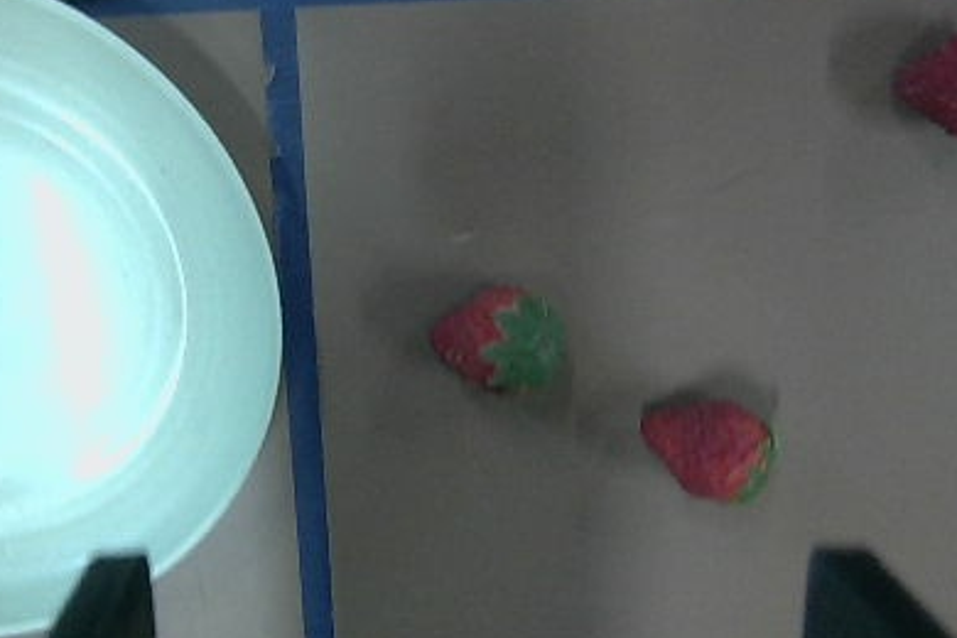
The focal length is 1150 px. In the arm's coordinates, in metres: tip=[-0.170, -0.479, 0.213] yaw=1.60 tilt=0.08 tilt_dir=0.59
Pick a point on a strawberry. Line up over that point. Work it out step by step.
Strawberry: pixel (504, 339)
Going straight down, the gripper lands at: (421, 271)
Gap right in the image ≈ 0.022 m
Gap up in the image ≈ -0.013 m
Image right, in the arm's axes = (cos(yaw), sin(yaw)) = (cos(1.60), sin(1.60)) = (-0.029, 1.000)
Image up, in the arm's axes = (-sin(yaw), cos(yaw)) = (-1.000, -0.029)
Move = gap right * image right + gap up * image up = 0.022 * (-0.029, 1.000) + (-0.013) * (-1.000, -0.029) = (0.012, 0.022) m
Goal = tip + move = (-0.170, -0.479) + (0.012, 0.022) = (-0.158, -0.457) m
Length of the move = sqrt(0.012^2 + 0.022^2) = 0.025 m
Already lined up (within 0.02 m)? 0.025 >= 0.02, so no
